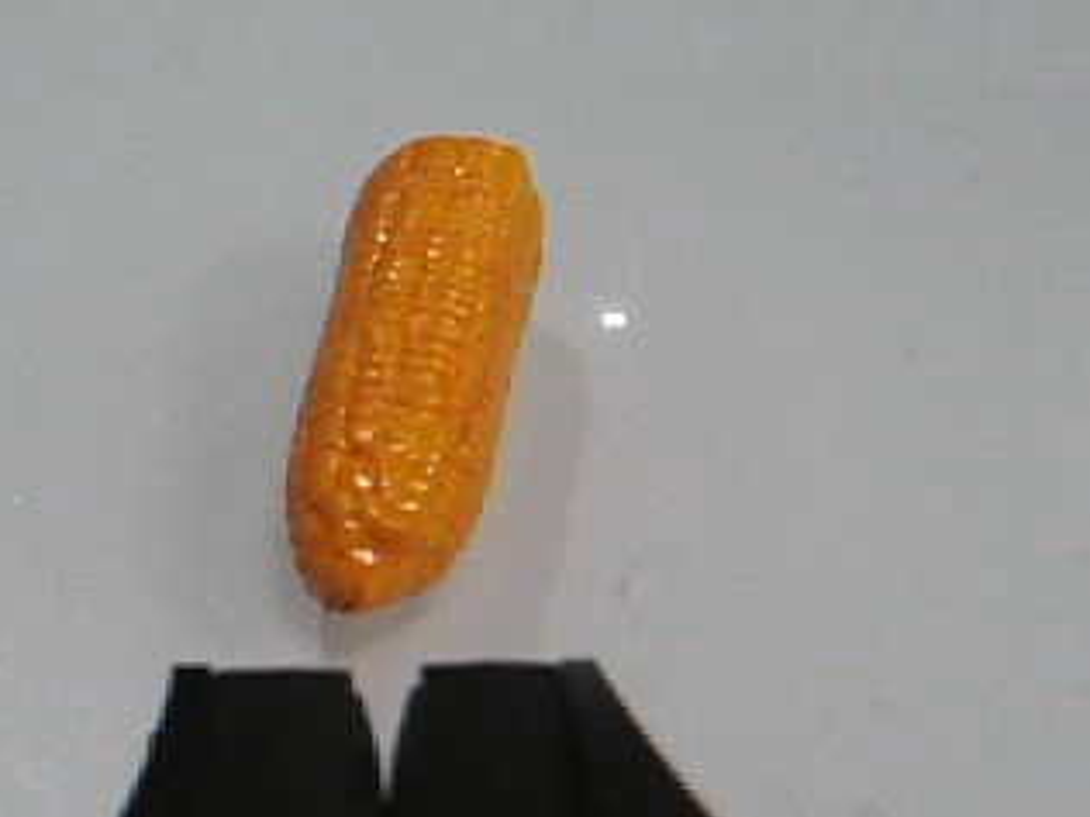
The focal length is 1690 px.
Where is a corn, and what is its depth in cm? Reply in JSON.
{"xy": [398, 425], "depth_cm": 31.8}
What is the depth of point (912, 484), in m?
0.36
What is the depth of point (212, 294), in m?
0.42
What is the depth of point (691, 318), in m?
0.41
